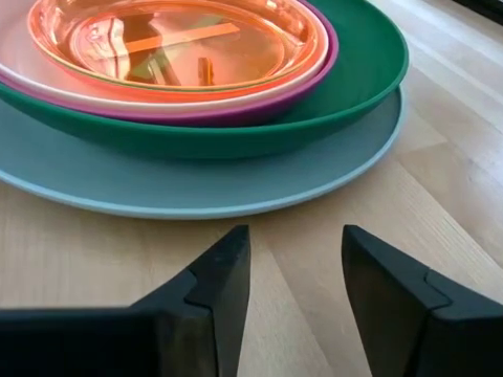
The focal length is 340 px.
If this photo were flipped horizontally, which side would the light blue plate at (57, 167) be on, left or right? Return JSON. -> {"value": "right"}
If the goal is to get the dark green plate at (366, 76) farther from the photo's vertical midline, should I tap its left or right side? Return JSON. -> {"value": "left"}
